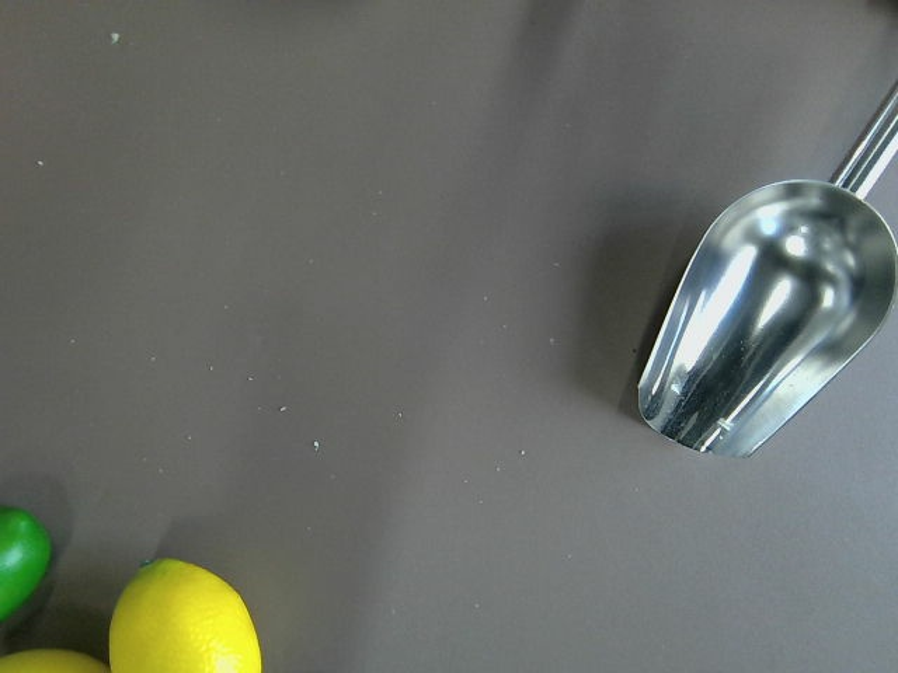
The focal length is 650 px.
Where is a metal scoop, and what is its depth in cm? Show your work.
Pixel: (787, 288)
Edge pixels: (727, 208), (864, 345)
Size in the image = sqrt((864 - 727)^2 + (345 - 208)^2) = 194 px
Actual size: about 9.8 cm
Distance = focal length * actual size / size in the image = 650 * 9.8 / 194 = 32.8 cm
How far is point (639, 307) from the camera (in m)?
0.361
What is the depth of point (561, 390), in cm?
36.0
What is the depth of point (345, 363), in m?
0.361
